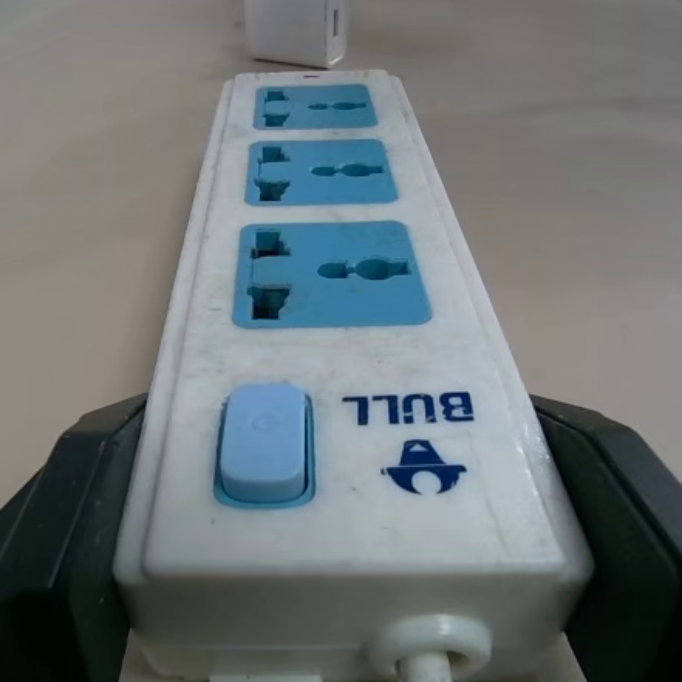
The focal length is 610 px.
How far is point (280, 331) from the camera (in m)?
0.098
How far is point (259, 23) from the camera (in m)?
0.293
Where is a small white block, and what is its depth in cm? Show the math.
Position in the image: (294, 33)
Endpoints: (246, 33), (347, 33)
Size in pixels = 347 - 246 = 101 px
Physical size: about 4.9 cm
Distance from the camera = focal length * physical size / size in pixels = 610 * 4.9 / 101 = 29.6 cm
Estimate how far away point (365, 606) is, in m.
0.071
